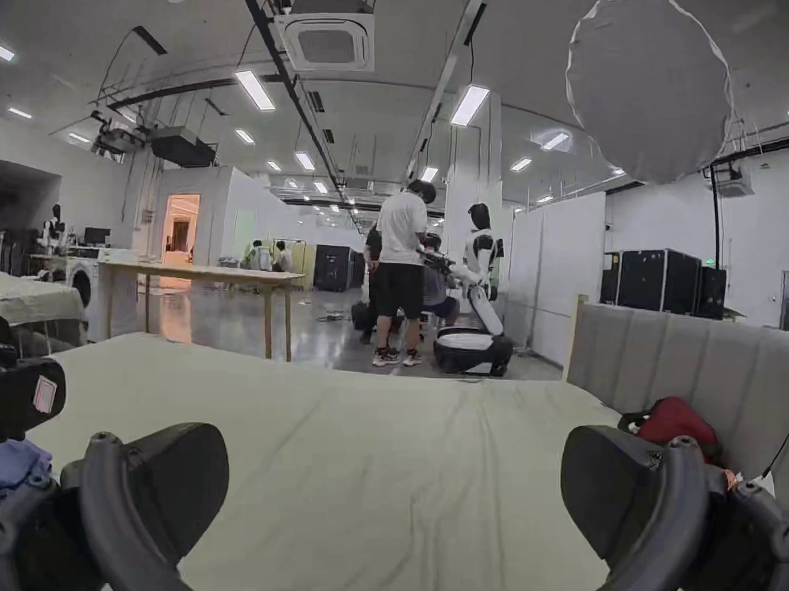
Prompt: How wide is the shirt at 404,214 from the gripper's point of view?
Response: 0.44 m

